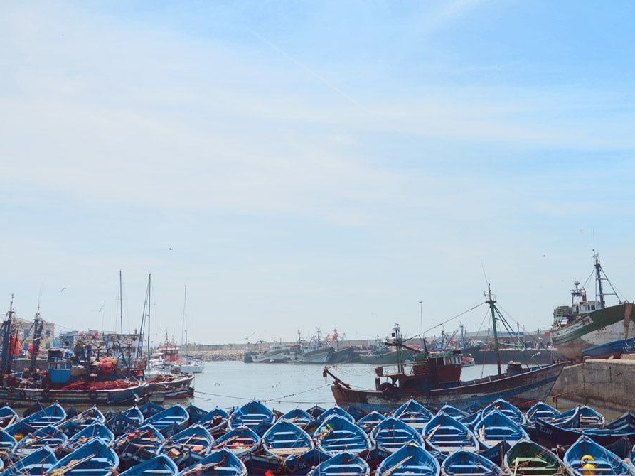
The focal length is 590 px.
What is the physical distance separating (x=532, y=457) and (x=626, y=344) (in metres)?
33.0

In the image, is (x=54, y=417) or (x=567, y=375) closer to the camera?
(x=54, y=417)

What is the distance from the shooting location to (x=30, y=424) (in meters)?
29.1

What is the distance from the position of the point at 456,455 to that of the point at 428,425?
19.2 feet

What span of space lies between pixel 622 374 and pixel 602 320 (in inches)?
789

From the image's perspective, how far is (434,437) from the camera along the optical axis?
24.7m

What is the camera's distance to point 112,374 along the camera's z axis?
178 ft

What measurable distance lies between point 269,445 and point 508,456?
8.99 meters

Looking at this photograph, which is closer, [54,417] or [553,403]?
[54,417]

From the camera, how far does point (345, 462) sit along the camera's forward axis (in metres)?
19.9

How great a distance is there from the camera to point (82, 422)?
29.1 metres

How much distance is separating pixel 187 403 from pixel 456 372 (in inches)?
1137

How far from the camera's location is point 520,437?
961 inches

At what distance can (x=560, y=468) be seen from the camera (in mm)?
18810

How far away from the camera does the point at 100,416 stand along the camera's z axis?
30274mm

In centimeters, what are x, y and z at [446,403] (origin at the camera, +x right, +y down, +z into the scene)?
(839, 1072, 3798)

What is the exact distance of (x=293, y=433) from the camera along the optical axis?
2411 centimetres

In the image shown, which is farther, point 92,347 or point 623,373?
point 92,347

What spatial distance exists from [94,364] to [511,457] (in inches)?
1708

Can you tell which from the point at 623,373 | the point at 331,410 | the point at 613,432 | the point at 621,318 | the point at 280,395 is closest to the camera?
the point at 613,432

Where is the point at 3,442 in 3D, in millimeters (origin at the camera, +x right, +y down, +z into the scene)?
(-12835, 8351, 24119)

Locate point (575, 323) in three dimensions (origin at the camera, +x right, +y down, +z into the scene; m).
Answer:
(25.72, 8.54, 58.24)

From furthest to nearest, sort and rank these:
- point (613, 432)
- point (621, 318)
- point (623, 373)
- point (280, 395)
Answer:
1. point (280, 395)
2. point (621, 318)
3. point (623, 373)
4. point (613, 432)
